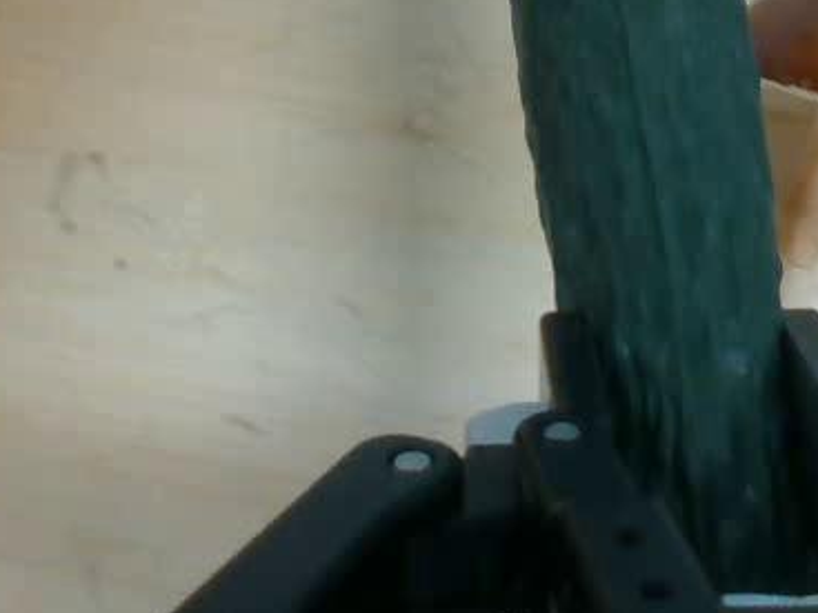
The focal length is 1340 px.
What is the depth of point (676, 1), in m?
0.19
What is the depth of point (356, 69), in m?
0.34
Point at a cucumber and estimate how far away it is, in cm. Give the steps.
Position in the image: (639, 81)
Endpoints: (534, 160), (761, 132)
Size in pixels = sqrt((761 - 534)**2 + (160 - 132)**2) = 229 px
Physical size ~ 3.2 cm
Depth = focal length * physical size / size in pixels = 1340 * 3.2 / 229 = 18.7 cm
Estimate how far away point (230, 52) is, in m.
0.34
